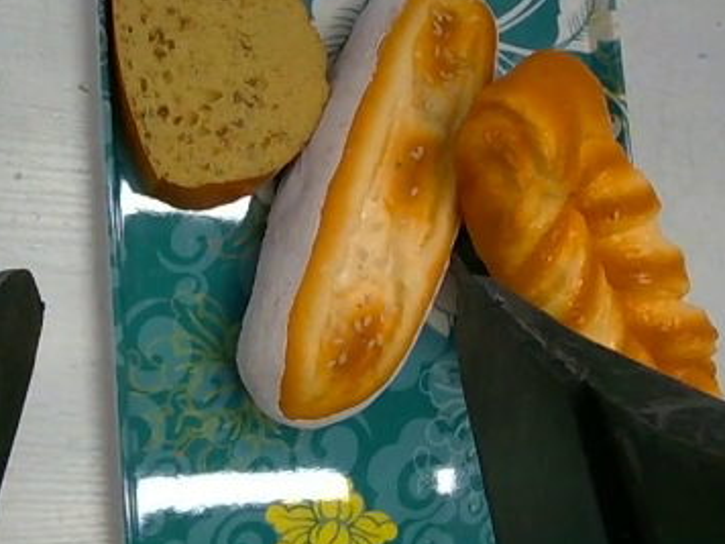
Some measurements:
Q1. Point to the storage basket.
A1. storage basket not found

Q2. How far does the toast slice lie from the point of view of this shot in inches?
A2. 11.8

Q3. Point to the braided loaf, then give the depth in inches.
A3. [583, 216], 13.1 inches

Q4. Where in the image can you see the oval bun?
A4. [369, 206]

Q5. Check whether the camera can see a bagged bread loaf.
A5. nope

